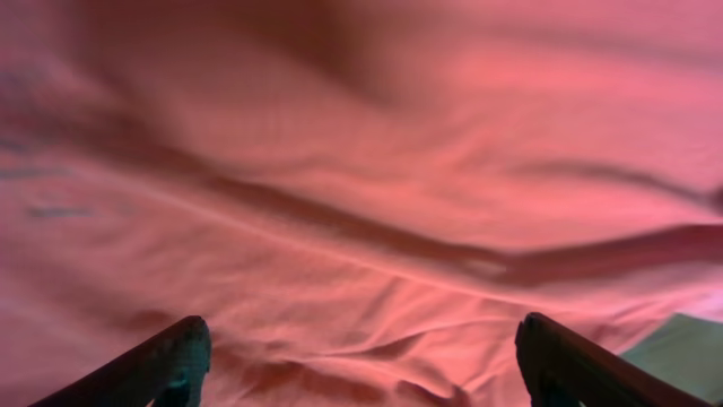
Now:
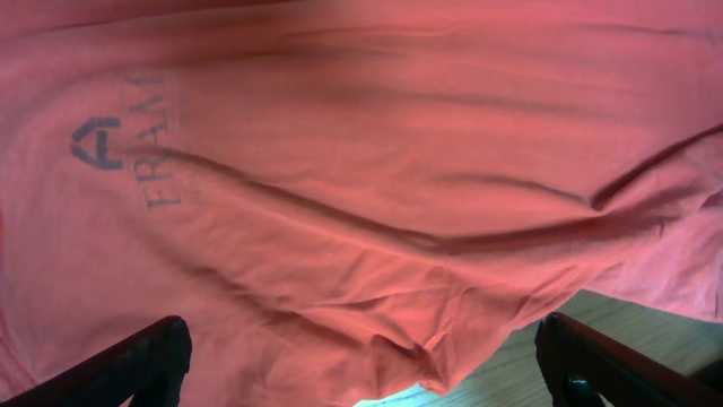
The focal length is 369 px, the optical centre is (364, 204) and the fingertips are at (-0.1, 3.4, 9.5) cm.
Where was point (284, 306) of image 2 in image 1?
[277, 356]
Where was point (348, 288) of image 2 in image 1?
[372, 329]
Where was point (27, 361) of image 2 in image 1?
out of view
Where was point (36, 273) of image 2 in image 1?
out of view
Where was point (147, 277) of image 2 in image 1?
[45, 333]
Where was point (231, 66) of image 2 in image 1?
out of view
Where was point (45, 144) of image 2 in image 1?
out of view
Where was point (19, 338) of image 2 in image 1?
out of view
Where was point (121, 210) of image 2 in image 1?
out of view
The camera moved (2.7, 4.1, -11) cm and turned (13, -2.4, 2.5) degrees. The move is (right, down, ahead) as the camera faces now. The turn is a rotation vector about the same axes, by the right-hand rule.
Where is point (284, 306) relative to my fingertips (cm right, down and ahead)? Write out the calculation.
In image 1: (277, 356)
Lens distortion: small
Corrected for the turn = (277, 356) rotated by (-13, 2.4, -2.5) degrees = (292, 468)
Parallax in y = 468 - 306 = 162 px
Pixels from centre = 468 - 204 = 264 px
Depth = (focal length * move down - pixels from centre * move ahead) / parallax = (369 * 4.1 - 264 * (-11)) / 162 = (1512.9 - (-2904)) / 162 = 4416.9 / 162 = 27.3 cm
Right of the camera = (x - centre x) * depth / focal length = (284 - 364) * 27.3 / 369 = -5.9 cm
Down from the camera = (y - centre y) * depth / focal length = (306 - 204) * 27.3 / 369 = 7.5 cm
Offset = (right, down, depth) - fingertips = (-5.9, 7.5, 27.3) - (-0.1, 3.4, 9.5) = (-5.8, 4.1, 17.8) cm
Between the fingers? no
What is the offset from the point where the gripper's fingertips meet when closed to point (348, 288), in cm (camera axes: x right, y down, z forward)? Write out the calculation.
In image 1: (372, 329)
Lens distortion: small
Corrected for the turn = (372, 329) rotated by (-13, 2.4, -2.5) degrees = (397, 432)
Parallax in y = 432 - 288 = 144 px
Pixels from centre = 432 - 204 = 228 px
Depth = (focal length * move down - pixels from centre * move ahead) / parallax = (369 * 4.1 - 228 * (-11)) / 144 = (1512.9 - (-2508)) / 144 = 4020.9 / 144 = 27.9 cm
Right of the camera = (x - centre x) * depth / focal length = (348 - 364) * 27.9 / 369 = -1.2 cm
Down from the camera = (y - centre y) * depth / focal length = (288 - 204) * 27.9 / 369 = 6.4 cm
Offset = (right, down, depth) - fingertips = (-1.2, 6.4, 27.9) - (-0.1, 3.4, 9.5) = (-1.1, 3.0, 18.4) cm
Between the fingers? no
